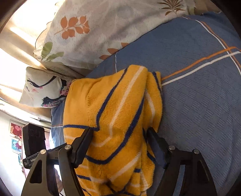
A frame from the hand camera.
Let me check the distance from the smaller printed cushion at pixel (42, 89) to the bedspread at pixel (195, 90). Answer: ~46.3 cm.
How long would a straight line from pixel (89, 36) to pixel (177, 153) be? Answer: ~26.1 cm.
At what distance from the camera does pixel (178, 125) appear? Answer: ~9.0 cm.
farther from camera: pixel (89, 36) or the smaller printed cushion at pixel (42, 89)? Answer: The smaller printed cushion at pixel (42, 89).
Tell me how far it is between pixel (172, 94) and pixel (55, 102). Answer: ~52.7 cm.
What distance separates the bedspread at pixel (195, 90) from the camera? Answer: ~8.2 cm.
